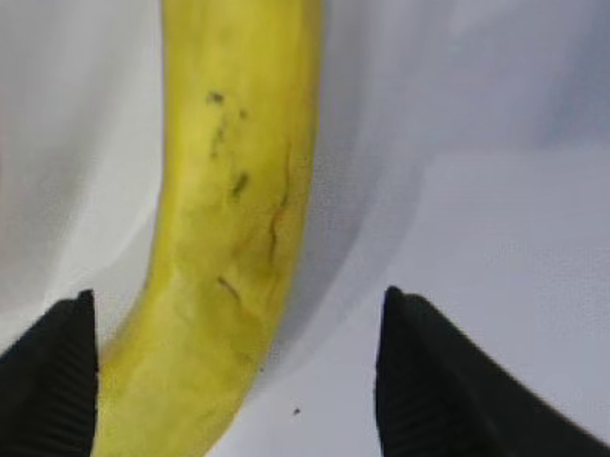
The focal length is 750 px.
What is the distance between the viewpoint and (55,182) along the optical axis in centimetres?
18.1

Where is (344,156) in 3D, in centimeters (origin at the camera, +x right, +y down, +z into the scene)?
(1.0, -1.8, 18.6)

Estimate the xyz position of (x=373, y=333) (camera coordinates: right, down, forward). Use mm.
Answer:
(18, 28, 203)

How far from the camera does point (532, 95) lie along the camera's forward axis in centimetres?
18.5

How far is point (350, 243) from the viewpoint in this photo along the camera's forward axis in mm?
193

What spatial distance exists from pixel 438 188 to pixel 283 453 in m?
0.085

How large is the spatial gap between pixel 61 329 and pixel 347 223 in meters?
0.101

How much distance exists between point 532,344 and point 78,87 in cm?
13.6

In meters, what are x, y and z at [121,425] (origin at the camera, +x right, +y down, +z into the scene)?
(-0.041, 0.044, 0.167)

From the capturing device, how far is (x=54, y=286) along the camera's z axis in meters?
0.190

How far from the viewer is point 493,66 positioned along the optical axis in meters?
0.182

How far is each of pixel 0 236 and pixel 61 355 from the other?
99 millimetres

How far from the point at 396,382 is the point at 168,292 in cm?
6.3

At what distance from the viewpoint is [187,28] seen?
0.142m

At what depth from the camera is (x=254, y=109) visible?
0.473 feet

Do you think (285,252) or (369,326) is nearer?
(285,252)

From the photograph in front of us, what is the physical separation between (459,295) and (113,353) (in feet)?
0.295

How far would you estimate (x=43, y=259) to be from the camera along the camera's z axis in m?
0.187

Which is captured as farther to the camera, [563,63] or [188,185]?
[563,63]

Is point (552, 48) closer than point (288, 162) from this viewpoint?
No

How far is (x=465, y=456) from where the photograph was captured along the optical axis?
0.285 feet
